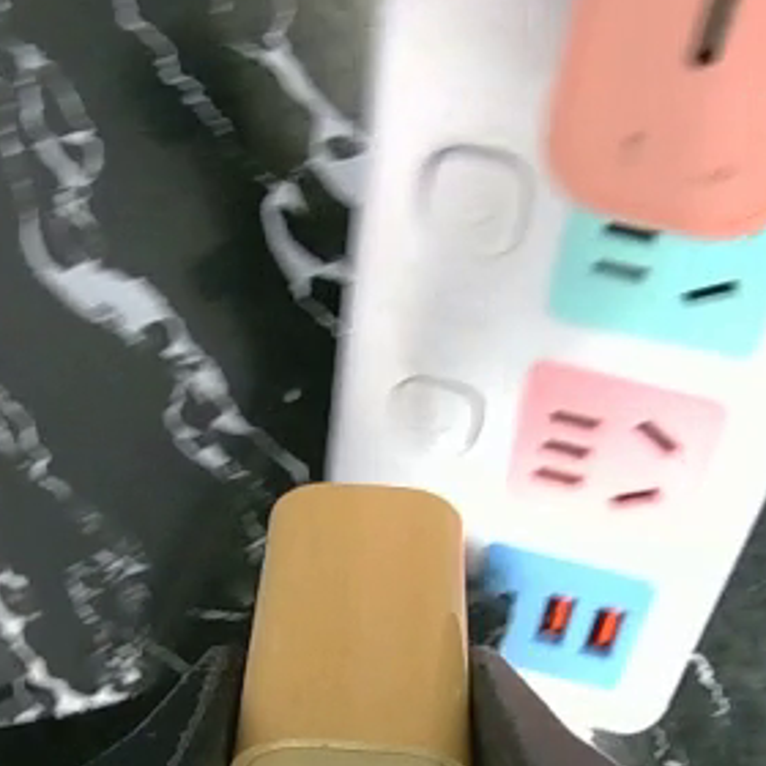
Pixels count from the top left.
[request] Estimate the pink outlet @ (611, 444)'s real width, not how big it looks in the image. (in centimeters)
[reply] 3.2
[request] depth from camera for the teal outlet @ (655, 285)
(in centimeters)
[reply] 16.5
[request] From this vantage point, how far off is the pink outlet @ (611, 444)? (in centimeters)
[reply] 18.6
